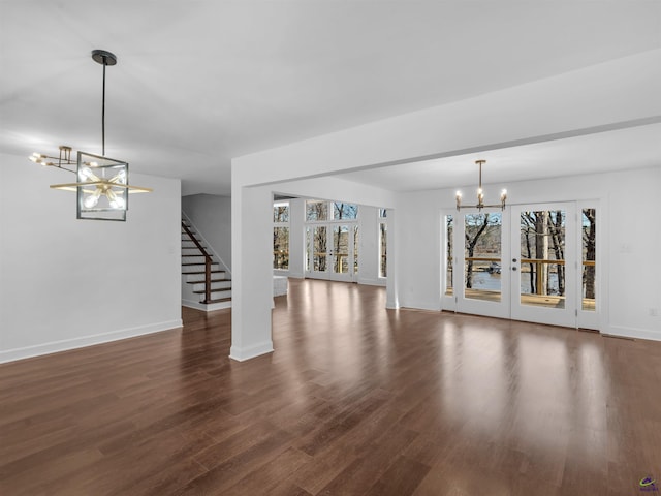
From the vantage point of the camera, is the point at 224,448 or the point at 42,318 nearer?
the point at 224,448

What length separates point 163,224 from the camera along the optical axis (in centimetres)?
577

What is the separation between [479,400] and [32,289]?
5.36 meters

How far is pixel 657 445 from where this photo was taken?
249cm

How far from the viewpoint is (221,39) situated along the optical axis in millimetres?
1783

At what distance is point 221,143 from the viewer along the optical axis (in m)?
3.66

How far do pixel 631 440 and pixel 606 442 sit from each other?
0.68ft

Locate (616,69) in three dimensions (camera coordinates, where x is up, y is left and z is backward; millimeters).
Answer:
(993, -1592, -1930)

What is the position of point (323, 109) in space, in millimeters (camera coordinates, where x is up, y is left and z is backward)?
(1077, 52, -2684)

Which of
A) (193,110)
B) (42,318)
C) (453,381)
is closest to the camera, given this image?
(193,110)

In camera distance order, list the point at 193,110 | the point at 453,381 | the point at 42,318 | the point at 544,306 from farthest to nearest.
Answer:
1. the point at 544,306
2. the point at 42,318
3. the point at 453,381
4. the point at 193,110

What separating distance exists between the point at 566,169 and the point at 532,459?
4323mm

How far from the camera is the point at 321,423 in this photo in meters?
2.82

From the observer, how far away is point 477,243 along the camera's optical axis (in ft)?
22.0

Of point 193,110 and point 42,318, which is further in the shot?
point 42,318

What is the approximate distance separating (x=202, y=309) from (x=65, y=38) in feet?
20.4

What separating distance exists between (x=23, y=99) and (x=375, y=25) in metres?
2.63

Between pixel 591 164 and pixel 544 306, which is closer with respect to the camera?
pixel 591 164

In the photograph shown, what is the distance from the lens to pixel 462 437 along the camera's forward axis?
2.61 meters

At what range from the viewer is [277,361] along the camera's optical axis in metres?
4.22

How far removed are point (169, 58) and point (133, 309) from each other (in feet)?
14.9

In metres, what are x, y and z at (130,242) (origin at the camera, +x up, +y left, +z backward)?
(0.09, 3.11, -5.38)

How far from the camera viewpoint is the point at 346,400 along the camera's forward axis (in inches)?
127
